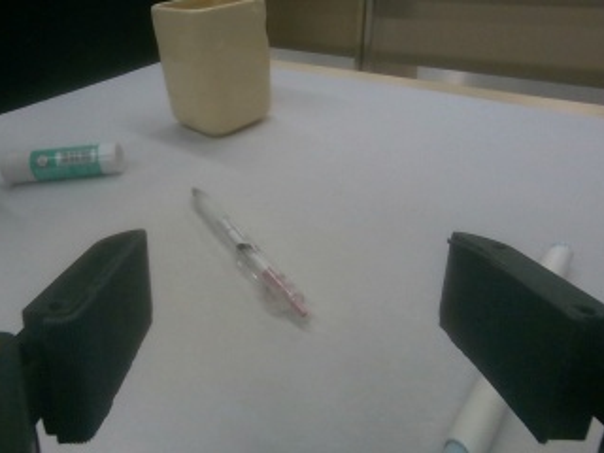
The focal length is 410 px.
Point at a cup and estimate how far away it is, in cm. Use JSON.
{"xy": [210, 31], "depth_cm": 33.6}
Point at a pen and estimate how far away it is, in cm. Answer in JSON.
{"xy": [251, 259], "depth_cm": 24.2}
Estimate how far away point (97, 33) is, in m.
0.60
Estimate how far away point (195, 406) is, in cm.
17.1
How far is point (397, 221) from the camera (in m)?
0.26
